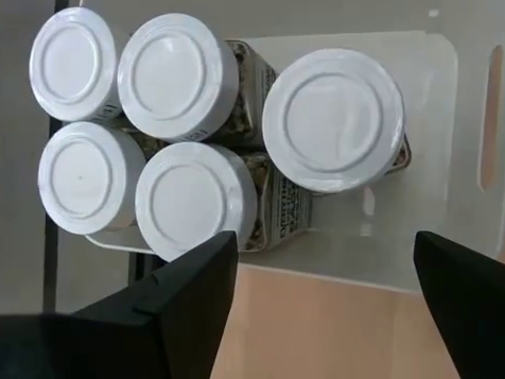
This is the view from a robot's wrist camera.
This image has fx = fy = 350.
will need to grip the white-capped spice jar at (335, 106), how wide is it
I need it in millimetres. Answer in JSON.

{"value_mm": 43}

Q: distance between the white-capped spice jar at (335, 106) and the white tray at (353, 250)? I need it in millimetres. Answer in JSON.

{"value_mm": 128}

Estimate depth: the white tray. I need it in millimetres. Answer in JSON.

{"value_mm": 212}

